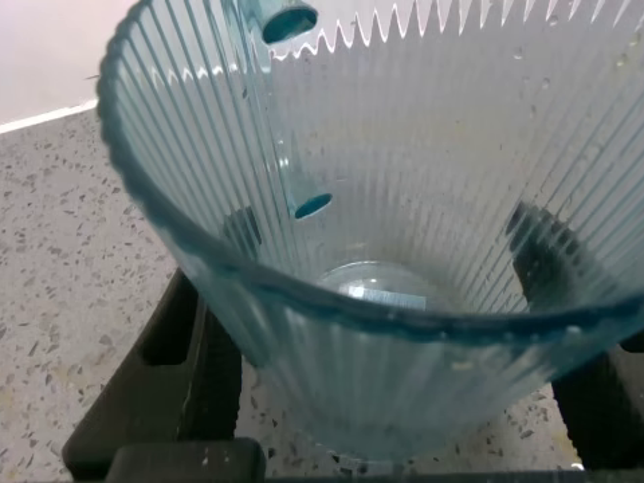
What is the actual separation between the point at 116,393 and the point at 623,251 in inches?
3.67

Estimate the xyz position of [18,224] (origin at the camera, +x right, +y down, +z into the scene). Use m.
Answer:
(-0.131, -0.007, 0.195)

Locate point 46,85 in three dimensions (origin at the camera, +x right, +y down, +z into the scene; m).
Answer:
(-0.141, -0.080, 0.230)

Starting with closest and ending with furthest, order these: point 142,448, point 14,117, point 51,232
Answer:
point 142,448 < point 51,232 < point 14,117

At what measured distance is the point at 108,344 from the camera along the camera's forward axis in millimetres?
157

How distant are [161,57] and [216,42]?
1.6cm

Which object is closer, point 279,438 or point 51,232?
point 279,438

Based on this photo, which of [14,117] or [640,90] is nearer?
[640,90]

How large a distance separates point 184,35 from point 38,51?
184 mm

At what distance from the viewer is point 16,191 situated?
208 millimetres

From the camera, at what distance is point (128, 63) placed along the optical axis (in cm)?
7.0

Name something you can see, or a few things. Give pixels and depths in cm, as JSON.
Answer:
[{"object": "cup", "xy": [439, 255], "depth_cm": 14.3}]

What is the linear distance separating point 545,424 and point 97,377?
0.146m

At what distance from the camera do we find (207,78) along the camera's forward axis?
0.297 feet

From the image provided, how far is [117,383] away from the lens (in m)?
0.074

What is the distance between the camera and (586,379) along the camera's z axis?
8.0cm

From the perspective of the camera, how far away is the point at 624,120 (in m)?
0.080

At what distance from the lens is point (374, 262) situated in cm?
15.9
